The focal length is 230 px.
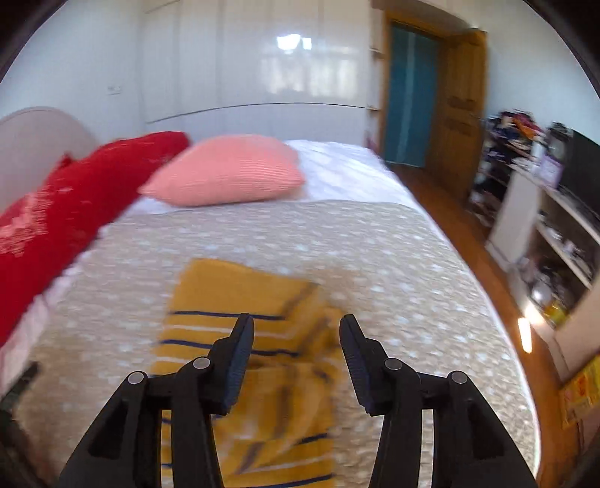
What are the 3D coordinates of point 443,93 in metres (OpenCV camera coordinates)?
(1.780, -1.997, 1.820)

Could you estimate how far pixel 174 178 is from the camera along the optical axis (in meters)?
0.463

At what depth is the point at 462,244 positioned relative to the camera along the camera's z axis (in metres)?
1.365

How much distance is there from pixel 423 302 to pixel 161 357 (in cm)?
34.8

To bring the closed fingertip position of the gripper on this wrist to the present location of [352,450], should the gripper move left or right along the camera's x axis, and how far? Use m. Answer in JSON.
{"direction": "right", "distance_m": 0.055}

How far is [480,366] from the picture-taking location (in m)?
0.212

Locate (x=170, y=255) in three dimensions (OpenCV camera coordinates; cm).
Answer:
(-24.3, -0.5, 39.9)

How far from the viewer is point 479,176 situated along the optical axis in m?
1.516

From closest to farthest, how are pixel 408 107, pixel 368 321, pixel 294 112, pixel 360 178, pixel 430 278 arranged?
pixel 368 321 → pixel 430 278 → pixel 360 178 → pixel 294 112 → pixel 408 107

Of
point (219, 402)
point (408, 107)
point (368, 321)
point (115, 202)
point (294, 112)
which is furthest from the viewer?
point (408, 107)

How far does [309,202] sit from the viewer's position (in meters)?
0.552

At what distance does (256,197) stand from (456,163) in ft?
8.135

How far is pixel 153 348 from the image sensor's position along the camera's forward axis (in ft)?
0.811

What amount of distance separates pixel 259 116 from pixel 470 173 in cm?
207.7

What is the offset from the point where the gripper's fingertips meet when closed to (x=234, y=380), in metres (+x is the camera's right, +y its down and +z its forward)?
(-0.025, 0.010, -0.053)

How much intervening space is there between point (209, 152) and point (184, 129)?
1705 millimetres

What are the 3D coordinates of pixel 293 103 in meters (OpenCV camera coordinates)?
(-0.021, -1.268, 1.590)

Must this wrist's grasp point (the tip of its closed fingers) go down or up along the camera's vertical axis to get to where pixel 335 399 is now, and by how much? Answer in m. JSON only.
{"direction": "down", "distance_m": 0.115}

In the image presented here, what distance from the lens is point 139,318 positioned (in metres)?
0.283

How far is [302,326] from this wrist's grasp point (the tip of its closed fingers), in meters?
0.123

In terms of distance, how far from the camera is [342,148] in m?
1.023

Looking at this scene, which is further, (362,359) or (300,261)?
(300,261)

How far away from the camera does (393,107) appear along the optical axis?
86.51 inches

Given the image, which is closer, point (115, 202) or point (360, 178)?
point (115, 202)

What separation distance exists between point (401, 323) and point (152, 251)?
1.538ft

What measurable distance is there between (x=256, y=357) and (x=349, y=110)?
201.1cm

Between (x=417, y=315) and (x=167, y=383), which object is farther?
(x=417, y=315)
